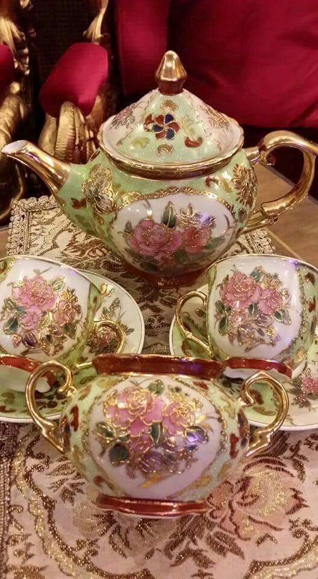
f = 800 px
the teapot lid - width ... 4.2 inches
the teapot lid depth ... 23.8 inches
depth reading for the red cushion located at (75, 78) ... 34.8 inches
